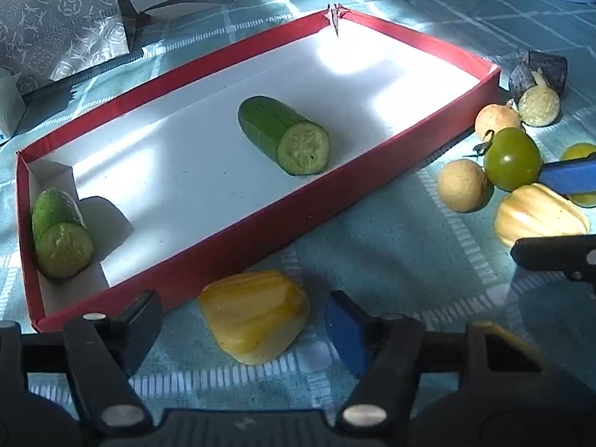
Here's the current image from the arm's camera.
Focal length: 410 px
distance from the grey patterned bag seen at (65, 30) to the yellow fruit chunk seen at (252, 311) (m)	0.471
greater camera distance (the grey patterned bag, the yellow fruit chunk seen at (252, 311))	grey patterned bag
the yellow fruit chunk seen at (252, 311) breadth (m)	0.039
